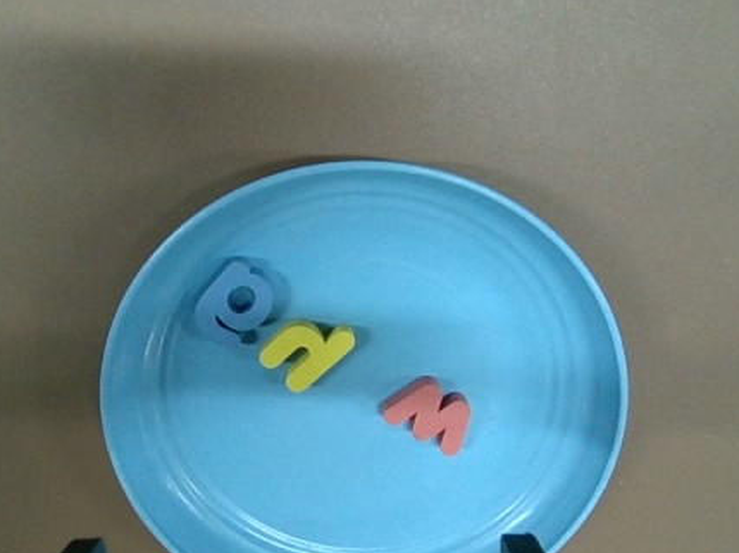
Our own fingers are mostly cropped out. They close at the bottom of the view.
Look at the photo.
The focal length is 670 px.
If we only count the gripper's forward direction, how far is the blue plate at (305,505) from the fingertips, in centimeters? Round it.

12 cm

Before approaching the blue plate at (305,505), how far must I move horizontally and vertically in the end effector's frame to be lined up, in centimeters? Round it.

left 1 cm, down 4 cm

